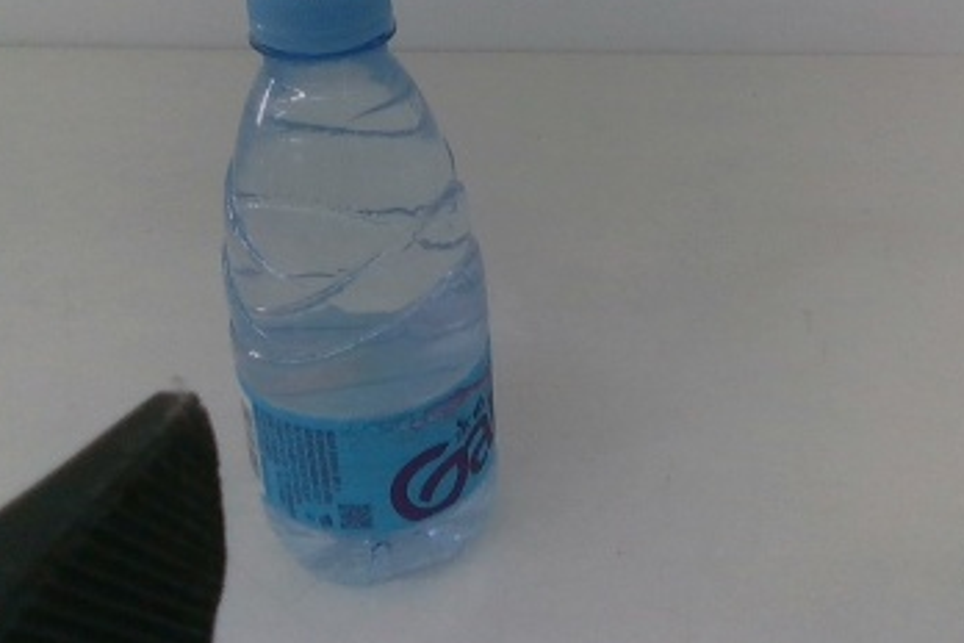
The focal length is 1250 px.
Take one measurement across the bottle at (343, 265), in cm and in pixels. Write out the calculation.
Actual size ≈ 6.5 cm
Opposite edges: (226, 280), (476, 249)
Apparent size = sqrt((476 - 226)^2 + (280 - 249)^2) = 252 px
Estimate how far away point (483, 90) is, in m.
0.61
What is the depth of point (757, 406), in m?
0.40
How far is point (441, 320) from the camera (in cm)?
30.2
